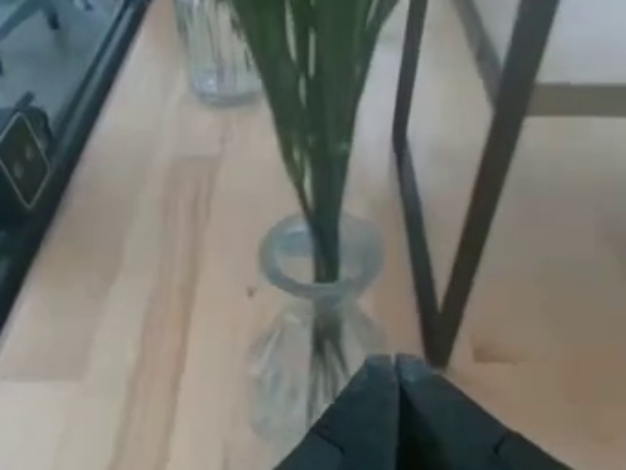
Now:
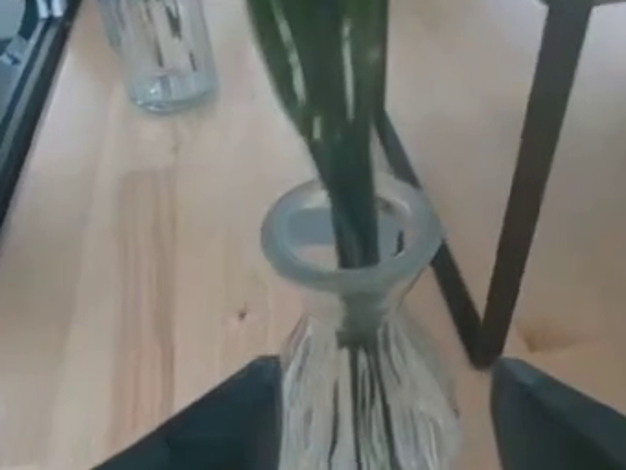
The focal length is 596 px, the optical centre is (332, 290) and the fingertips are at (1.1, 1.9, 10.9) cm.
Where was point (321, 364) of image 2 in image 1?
[291, 344]
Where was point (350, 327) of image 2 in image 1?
[320, 319]
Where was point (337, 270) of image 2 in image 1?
[309, 281]
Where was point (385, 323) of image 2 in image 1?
[342, 320]
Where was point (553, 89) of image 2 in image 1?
[495, 165]
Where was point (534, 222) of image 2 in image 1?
[477, 260]
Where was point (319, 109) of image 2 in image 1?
[310, 167]
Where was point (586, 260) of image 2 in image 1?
[542, 293]
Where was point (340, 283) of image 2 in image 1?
[308, 292]
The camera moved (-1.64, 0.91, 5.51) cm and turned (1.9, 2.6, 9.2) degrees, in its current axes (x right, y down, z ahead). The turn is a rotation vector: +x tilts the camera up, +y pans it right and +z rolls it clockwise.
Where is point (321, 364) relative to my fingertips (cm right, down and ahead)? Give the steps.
In image 1: (291, 344)
Lens distortion: small
Corrected for the turn = (291, 344) rotated by (-1.9, -2.6, -9.2) degrees = (274, 372)
Disparity in x = 274 - 321 = -47 px
Pixels from centre = 274 - 332 = -58 px
Depth = (focal length * move right - pixels from centre * move ahead) / disparity = (596 * (-1.64) - (-58) * 5.51) / (-47) = (-977.44 - (-319.58)) / (-47) = -657.86 / (-47) = 14.0 cm
Right of the camera = (x - centre x) * depth / focal length = (321 - 332) * 14.0 / 596 = -0.3 cm
Down from the camera = (y - centre y) * depth / focal length = (364 - 290) * 14.0 / 596 = 1.7 cm
Offset = (right, down, depth) - fingertips = (-0.3, 1.7, 14.0) - (1.1, 1.9, 10.9) = (-1.4, -0.2, 3.1) cm
Between the fingers? no
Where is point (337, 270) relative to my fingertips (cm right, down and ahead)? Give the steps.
In image 1: (309, 281)
Lens distortion: small
Corrected for the turn = (309, 281) rotated by (-1.9, -2.6, -9.2) degrees = (282, 307)
Disparity in x = 282 - 337 = -55 px
Pixels from centre = 282 - 332 = -50 px
Depth = (focal length * move right - pixels from centre * move ahead) / disparity = (596 * (-1.64) - (-50) * 5.51) / (-55) = (-977.44 - (-275.5)) / (-55) = -701.94 / (-55) = 12.8 cm
Right of the camera = (x - centre x) * depth / focal length = (337 - 332) * 12.8 / 596 = 0.1 cm
Down from the camera = (y - centre y) * depth / focal length = (270 - 290) * 12.8 / 596 = -0.4 cm
Offset = (right, down, depth) - fingertips = (0.1, -0.4, 12.8) - (1.1, 1.9, 10.9) = (-1.0, -2.3, 1.9) cm
Between the fingers? no
